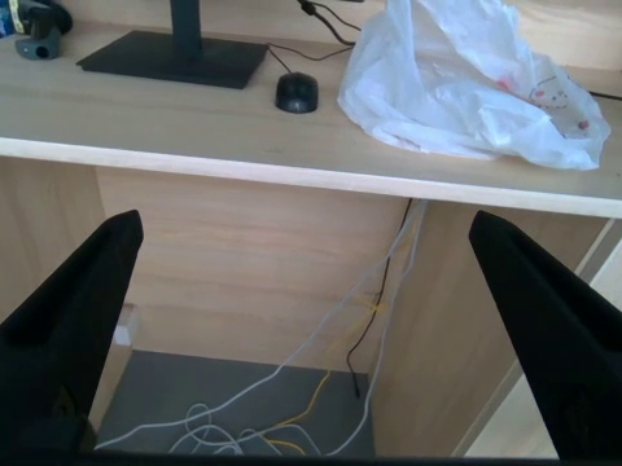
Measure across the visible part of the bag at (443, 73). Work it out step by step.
Actual size ≈ 28.5 cm
Edge pixels: (349, 62), (586, 91)
Apparent size = sqrt((586 - 349)^2 + (91 - 62)^2) = 239 px
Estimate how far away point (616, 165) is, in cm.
43.5
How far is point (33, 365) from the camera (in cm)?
7.5
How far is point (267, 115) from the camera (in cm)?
47.8
